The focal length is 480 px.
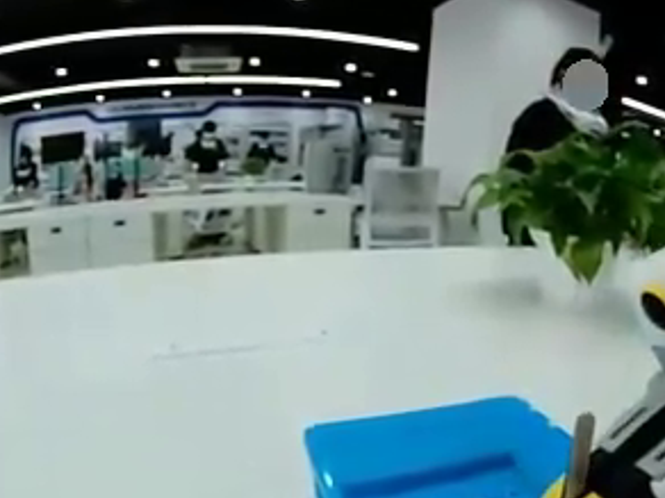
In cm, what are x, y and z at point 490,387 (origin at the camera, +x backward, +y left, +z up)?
(-46.6, -16.4, -14.5)

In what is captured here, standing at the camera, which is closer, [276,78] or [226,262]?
[226,262]

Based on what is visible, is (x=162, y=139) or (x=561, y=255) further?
(x=162, y=139)

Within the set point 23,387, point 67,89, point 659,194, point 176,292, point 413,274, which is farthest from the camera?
point 67,89

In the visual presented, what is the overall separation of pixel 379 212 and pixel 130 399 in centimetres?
265.4

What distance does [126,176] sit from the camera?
5080 millimetres

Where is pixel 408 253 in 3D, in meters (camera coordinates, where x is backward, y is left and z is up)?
(-1.215, -0.194, -0.012)

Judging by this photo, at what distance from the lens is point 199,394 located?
1.495 ft

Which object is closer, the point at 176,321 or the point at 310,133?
the point at 176,321

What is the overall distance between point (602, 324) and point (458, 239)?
244.0cm

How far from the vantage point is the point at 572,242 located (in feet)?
2.290

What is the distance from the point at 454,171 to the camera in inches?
137.66

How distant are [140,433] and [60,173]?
18.296 feet

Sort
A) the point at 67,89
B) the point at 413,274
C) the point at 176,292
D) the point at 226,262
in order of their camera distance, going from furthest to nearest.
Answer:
the point at 67,89 > the point at 226,262 > the point at 413,274 > the point at 176,292

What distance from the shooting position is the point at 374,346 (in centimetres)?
58.4

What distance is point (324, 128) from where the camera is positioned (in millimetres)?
5122

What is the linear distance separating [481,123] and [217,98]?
10.169ft

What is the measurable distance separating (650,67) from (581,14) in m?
1.446

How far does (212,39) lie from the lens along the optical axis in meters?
4.919

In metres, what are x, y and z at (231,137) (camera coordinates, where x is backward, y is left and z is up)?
(-5.104, 1.134, 1.227)

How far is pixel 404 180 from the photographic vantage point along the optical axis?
9.991 feet

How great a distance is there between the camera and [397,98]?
201.19 inches

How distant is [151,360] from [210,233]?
3988mm
